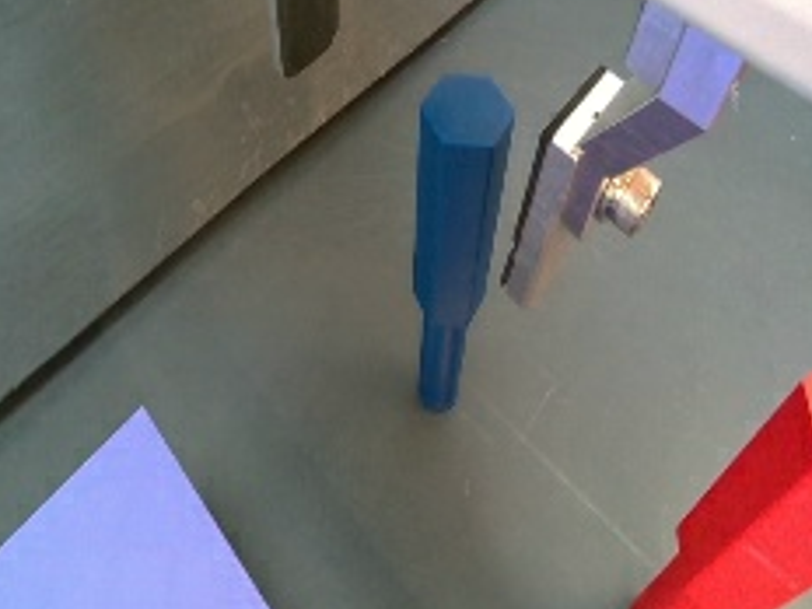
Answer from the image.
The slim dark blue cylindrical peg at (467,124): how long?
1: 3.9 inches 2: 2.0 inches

1

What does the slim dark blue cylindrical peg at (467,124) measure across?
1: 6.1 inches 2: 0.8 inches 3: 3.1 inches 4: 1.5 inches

2

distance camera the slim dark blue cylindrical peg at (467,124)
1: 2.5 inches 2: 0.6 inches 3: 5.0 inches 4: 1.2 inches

3

